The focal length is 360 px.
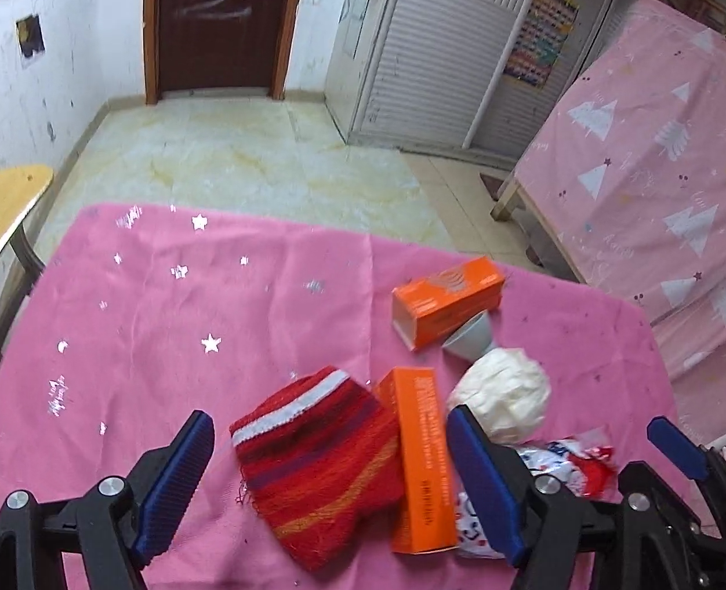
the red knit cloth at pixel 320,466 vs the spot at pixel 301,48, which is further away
the spot at pixel 301,48
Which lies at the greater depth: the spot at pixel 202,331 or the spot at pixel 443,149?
the spot at pixel 443,149
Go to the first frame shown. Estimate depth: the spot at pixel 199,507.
12.7 cm
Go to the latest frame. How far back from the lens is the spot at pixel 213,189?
137.6 cm
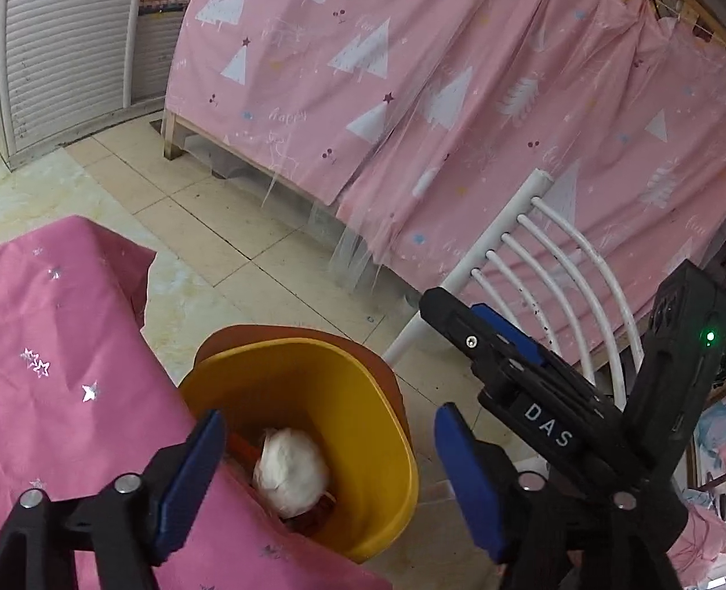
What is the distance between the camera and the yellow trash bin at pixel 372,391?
35.3 cm
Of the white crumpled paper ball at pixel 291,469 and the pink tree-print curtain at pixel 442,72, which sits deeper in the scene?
the pink tree-print curtain
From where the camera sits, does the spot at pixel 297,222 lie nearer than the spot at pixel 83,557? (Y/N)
N
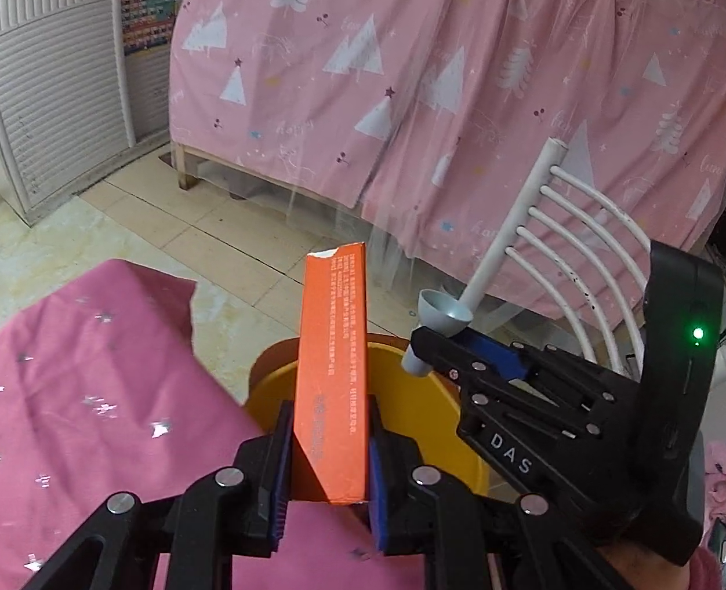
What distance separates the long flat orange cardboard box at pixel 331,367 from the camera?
10.9 cm
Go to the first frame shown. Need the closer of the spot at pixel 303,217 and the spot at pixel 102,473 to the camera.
the spot at pixel 102,473
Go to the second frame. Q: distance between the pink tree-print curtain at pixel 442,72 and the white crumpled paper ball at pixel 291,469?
106.1 cm
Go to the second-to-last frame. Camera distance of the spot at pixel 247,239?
130.7 cm
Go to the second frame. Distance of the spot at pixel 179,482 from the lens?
7.0 cm
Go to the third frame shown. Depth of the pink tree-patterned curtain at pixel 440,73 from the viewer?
89.9 cm
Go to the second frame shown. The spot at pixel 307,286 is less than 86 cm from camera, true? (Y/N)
N
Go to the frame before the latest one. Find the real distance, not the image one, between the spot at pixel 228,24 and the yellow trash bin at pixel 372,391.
135.5 cm
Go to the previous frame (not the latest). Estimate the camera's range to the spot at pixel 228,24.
96.4 cm
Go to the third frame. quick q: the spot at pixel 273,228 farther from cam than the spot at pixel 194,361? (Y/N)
Y
